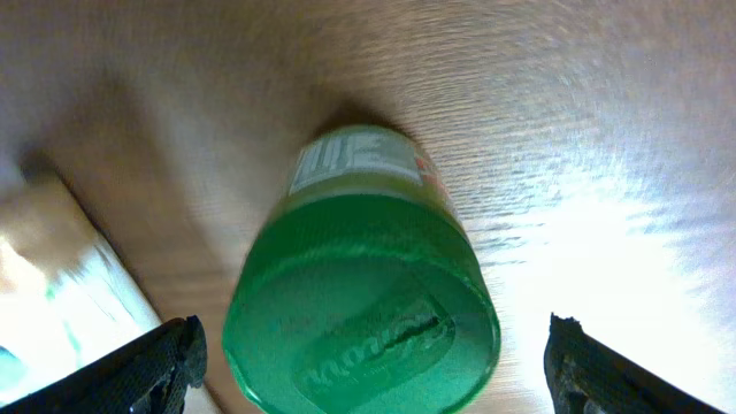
Prompt: Before grasping the green-lidded jar, what lateral and vertical alignment move is needed (meters)? Digits only. Use signs: + is left and down.
Response: +0.000, -0.009

Prompt: distance camera the green-lidded jar
[meters] Digits only.
Response: 0.085

